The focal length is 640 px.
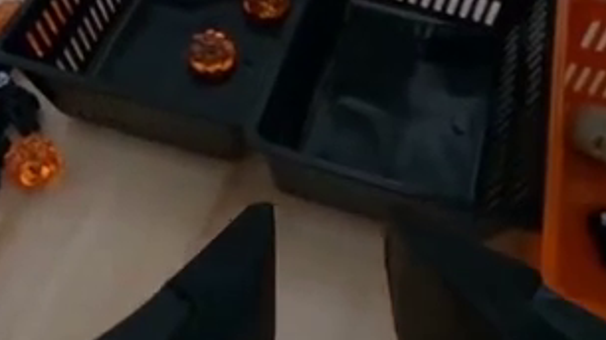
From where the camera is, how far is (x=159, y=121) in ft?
0.837

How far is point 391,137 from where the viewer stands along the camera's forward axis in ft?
1.005

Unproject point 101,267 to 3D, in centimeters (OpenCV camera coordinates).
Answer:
(-8.2, 4.0, 26.1)

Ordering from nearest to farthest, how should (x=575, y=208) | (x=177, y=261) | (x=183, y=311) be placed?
1. (x=183, y=311)
2. (x=177, y=261)
3. (x=575, y=208)

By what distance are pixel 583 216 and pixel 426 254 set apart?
23.3 centimetres

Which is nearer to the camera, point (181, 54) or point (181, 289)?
point (181, 289)

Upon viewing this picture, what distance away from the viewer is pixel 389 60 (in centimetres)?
33.1

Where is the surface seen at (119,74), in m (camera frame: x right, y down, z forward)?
(-0.090, -0.047, 0.311)

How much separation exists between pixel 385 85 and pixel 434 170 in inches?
2.06

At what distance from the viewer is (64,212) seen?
273 mm

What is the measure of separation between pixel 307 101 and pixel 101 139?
98 mm

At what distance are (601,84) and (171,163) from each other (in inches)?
8.32

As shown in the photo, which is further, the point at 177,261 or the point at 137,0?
the point at 137,0

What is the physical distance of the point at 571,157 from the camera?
1.006ft

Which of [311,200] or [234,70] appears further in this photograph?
[234,70]

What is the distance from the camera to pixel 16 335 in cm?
24.5

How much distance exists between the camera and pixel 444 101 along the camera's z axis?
12.58 inches

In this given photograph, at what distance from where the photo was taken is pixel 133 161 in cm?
28.8

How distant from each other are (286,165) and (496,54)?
158 mm

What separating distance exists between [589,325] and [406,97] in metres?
0.258

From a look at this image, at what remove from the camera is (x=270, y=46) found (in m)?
0.328

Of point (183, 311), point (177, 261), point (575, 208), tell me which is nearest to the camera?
point (183, 311)

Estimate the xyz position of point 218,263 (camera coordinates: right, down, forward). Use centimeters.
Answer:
(-1.0, 1.1, 8.0)
